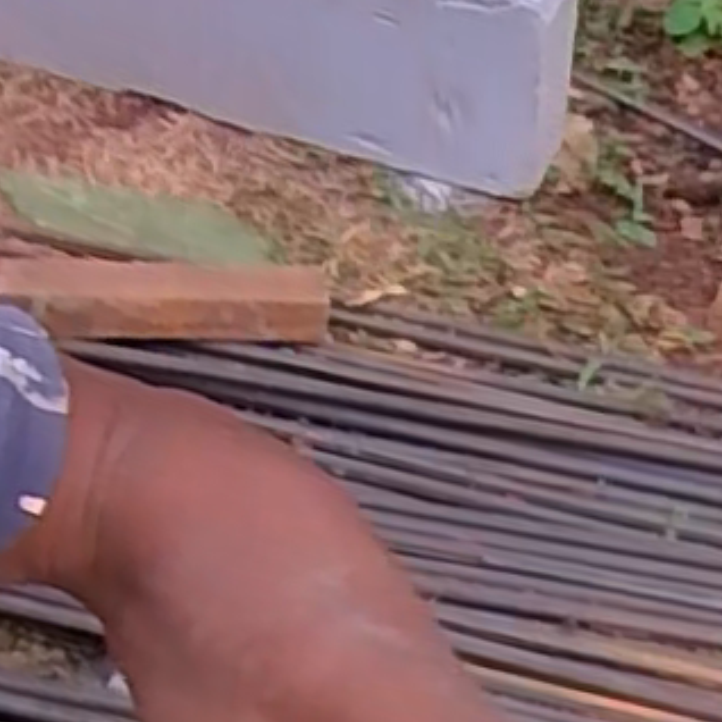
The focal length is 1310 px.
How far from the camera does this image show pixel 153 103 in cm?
119.7

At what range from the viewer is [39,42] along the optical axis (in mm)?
1219

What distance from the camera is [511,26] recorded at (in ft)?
3.318

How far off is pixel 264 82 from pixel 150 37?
0.106 metres

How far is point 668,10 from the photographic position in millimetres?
1241

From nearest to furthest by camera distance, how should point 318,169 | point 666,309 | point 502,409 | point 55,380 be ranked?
point 55,380 → point 502,409 → point 666,309 → point 318,169

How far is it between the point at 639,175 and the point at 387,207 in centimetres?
23.0

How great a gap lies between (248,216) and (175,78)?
0.150m

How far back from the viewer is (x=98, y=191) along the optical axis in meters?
1.138

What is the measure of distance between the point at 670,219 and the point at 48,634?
2.045 ft

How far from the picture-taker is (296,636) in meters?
0.275

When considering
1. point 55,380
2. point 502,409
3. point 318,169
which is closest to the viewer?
point 55,380

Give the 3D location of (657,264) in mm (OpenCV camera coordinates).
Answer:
(245, -80, 1072)

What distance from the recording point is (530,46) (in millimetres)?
1019

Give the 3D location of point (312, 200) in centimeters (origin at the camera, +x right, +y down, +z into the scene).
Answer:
(-4.1, -13.8, 113.9)

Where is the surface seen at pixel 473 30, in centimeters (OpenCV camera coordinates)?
(8.8, -25.7, 102.3)

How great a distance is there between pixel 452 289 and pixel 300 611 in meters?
0.792

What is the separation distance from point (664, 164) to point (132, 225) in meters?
0.467

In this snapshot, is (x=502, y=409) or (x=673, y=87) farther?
(x=673, y=87)

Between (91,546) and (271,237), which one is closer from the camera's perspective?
(91,546)

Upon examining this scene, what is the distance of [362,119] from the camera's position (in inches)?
44.19

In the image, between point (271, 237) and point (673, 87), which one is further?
point (673, 87)

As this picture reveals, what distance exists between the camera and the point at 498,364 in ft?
3.267
